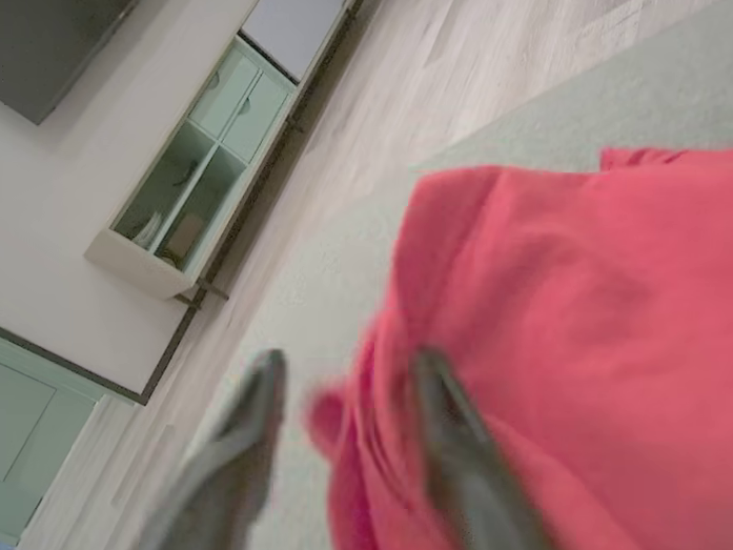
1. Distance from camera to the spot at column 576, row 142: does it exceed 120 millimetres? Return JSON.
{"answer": true}
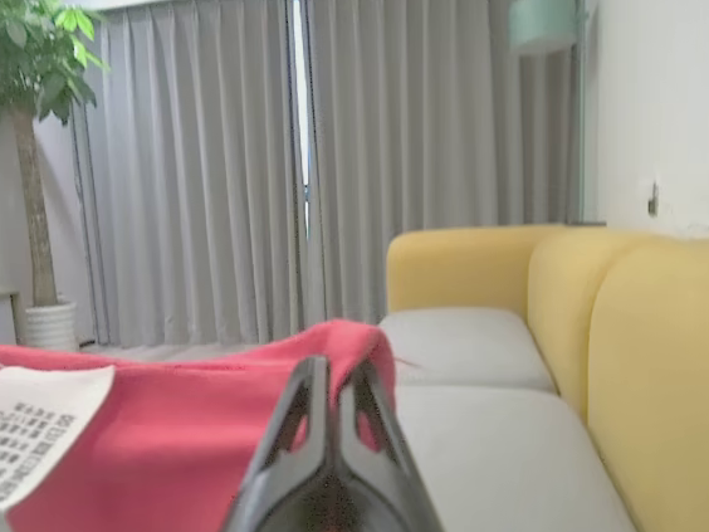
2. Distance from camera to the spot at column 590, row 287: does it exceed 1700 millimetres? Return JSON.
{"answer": false}
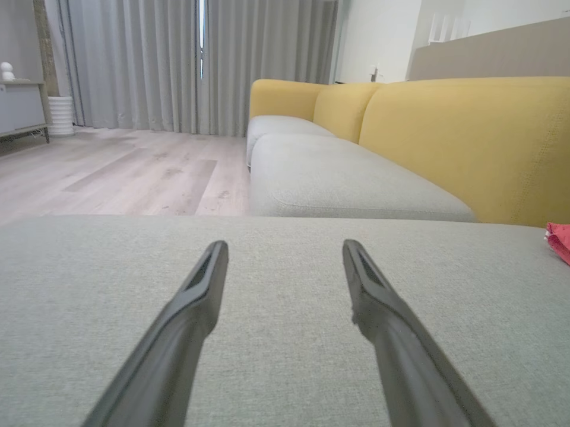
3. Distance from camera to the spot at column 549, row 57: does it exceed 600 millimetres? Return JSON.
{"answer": true}
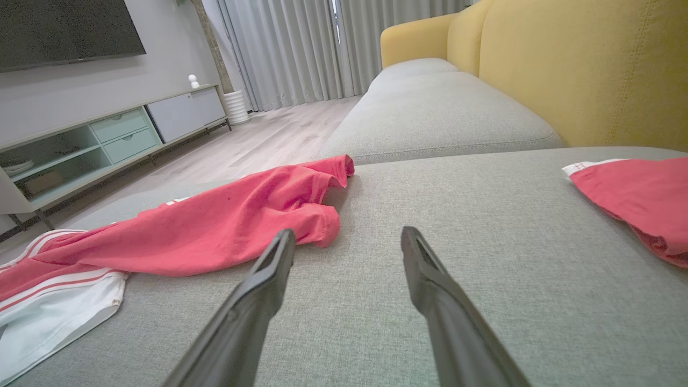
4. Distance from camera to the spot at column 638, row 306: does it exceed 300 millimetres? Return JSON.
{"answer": false}
